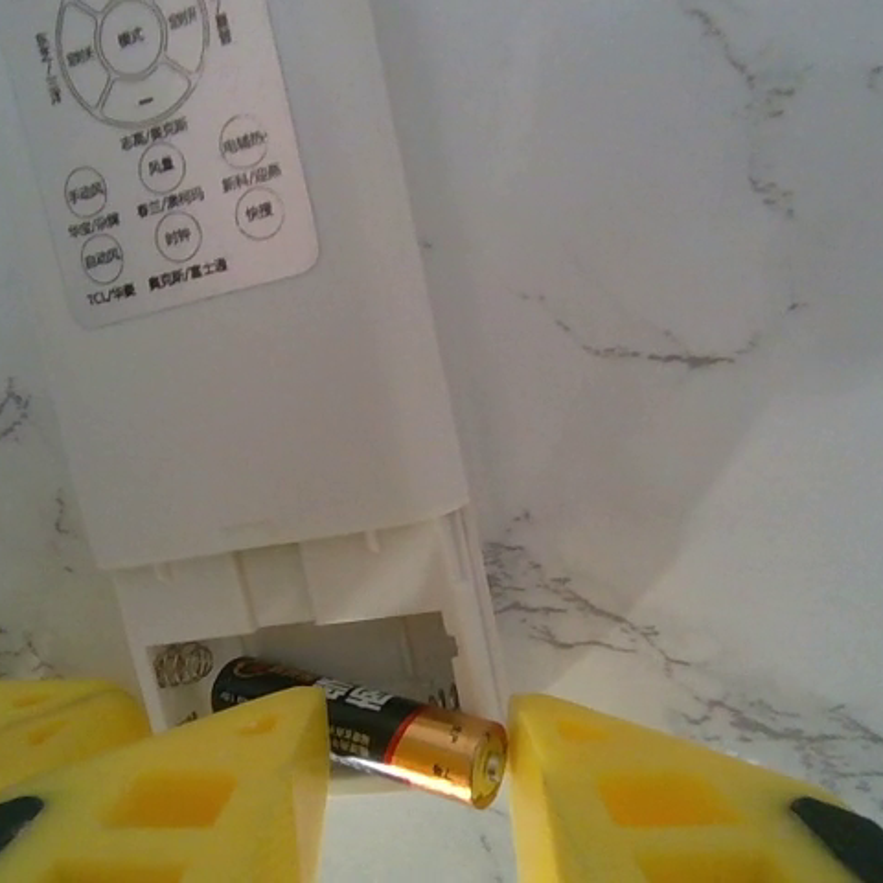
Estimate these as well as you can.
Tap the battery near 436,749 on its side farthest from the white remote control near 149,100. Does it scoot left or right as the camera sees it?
left
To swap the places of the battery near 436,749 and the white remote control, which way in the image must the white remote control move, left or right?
right
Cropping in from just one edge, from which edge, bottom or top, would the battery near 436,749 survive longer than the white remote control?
top
